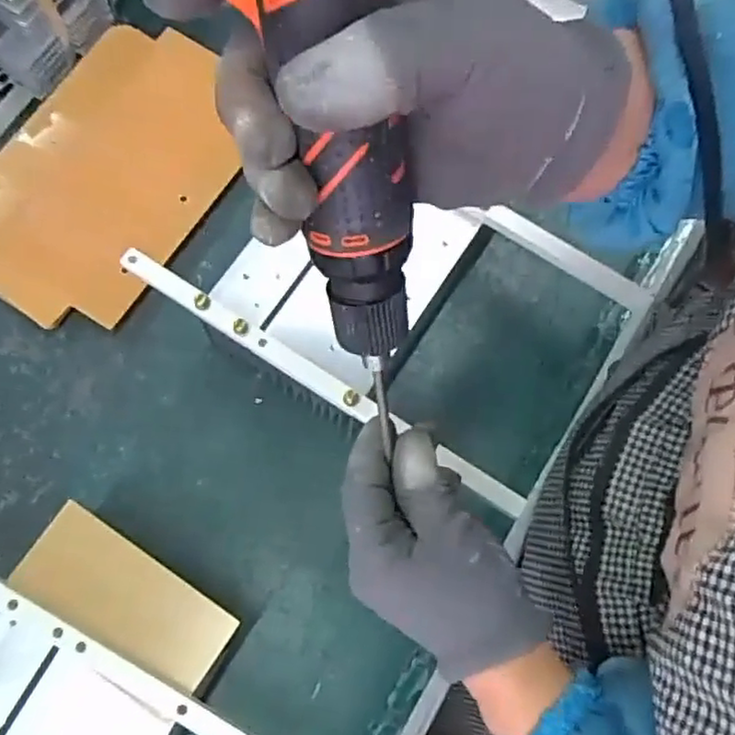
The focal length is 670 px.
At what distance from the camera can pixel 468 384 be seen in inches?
18.58

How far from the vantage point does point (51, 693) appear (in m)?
0.350

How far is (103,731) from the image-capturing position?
0.346 m

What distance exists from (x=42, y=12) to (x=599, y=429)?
480 mm

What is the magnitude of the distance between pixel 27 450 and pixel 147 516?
99mm

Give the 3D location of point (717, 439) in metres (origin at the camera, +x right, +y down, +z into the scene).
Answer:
(0.127, 0.026, 0.245)

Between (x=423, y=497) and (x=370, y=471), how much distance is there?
0.029 meters

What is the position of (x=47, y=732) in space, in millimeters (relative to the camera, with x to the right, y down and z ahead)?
(-173, 198, 348)

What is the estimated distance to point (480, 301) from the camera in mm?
483

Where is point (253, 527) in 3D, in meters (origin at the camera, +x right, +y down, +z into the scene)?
(-0.076, 0.107, 0.437)

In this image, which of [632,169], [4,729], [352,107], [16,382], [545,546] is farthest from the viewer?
[16,382]

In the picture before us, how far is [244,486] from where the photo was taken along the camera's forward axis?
0.445 metres

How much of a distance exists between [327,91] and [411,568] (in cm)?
21.3

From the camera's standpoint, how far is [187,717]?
34.3cm

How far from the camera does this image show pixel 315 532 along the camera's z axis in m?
0.440

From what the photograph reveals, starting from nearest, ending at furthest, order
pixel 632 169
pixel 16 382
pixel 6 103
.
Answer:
pixel 632 169 → pixel 16 382 → pixel 6 103

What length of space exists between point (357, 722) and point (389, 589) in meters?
0.153

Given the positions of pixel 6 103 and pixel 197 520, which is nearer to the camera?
pixel 197 520

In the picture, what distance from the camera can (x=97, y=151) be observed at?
50.2 centimetres

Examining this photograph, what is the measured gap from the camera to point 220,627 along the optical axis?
0.363 metres

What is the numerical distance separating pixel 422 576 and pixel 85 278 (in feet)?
1.077

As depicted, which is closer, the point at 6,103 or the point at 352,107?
the point at 352,107
